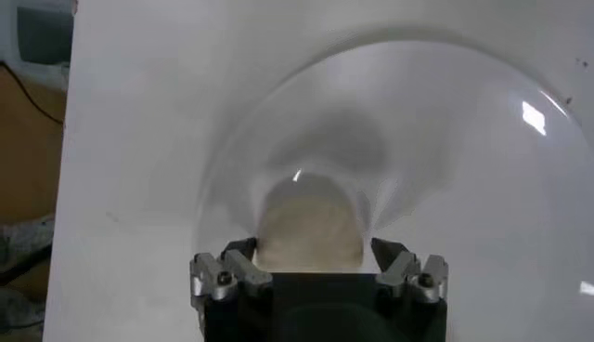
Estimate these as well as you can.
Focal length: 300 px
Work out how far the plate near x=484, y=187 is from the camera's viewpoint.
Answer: It's roughly 241 millimetres from the lens.
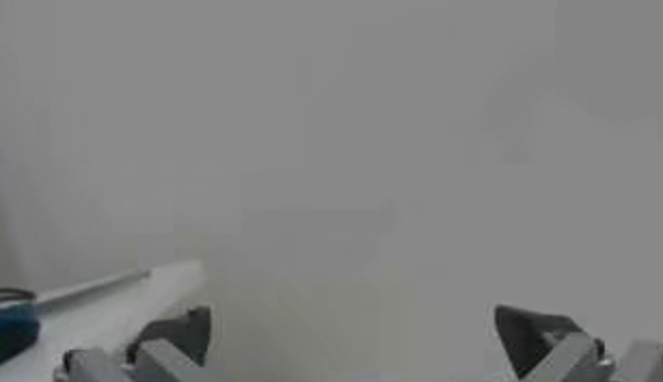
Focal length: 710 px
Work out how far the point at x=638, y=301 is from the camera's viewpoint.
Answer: It's roughly 639 millimetres from the lens.
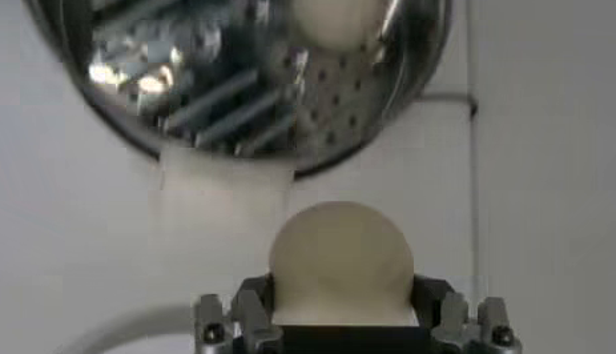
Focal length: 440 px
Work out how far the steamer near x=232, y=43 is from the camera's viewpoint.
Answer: It's roughly 361 millimetres from the lens.
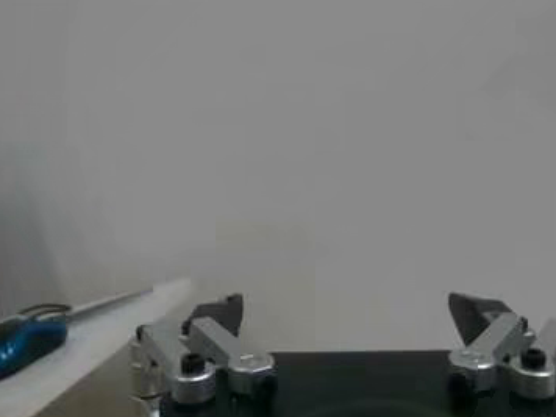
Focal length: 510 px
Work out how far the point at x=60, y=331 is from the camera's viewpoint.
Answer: It's roughly 472 millimetres from the lens.
